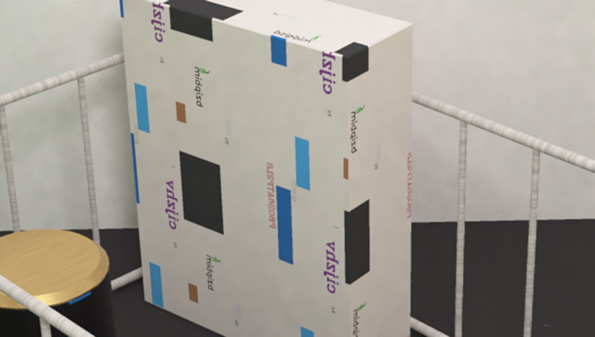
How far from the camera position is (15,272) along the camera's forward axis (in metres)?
0.74

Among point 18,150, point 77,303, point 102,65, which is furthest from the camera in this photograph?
point 18,150

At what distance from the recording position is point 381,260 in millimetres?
819

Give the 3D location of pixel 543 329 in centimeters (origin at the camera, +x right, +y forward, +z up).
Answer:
(14.4, 88.5, -9.4)

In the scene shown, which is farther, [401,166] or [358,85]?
[401,166]

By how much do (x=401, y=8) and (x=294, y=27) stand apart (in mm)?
171

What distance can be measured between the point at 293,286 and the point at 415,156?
0.18m

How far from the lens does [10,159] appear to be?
845 millimetres

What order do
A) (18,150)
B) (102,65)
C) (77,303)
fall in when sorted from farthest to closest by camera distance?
(18,150) > (102,65) > (77,303)

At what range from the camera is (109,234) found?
999mm

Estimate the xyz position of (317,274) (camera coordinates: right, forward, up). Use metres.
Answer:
(0.011, 0.814, -0.057)

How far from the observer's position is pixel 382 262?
82.1 cm

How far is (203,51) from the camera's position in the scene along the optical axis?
2.646ft

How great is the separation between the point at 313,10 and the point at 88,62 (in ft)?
0.68

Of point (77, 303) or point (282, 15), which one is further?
point (282, 15)

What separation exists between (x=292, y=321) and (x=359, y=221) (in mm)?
84

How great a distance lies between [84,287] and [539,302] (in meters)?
0.31

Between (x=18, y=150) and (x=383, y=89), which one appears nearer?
(x=383, y=89)

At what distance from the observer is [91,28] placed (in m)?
0.94

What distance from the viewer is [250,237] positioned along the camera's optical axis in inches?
32.99

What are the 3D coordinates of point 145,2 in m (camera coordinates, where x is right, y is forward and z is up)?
(-0.082, 0.821, 0.090)

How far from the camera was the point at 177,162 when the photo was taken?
2.804 ft

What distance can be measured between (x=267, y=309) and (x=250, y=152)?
0.318 ft
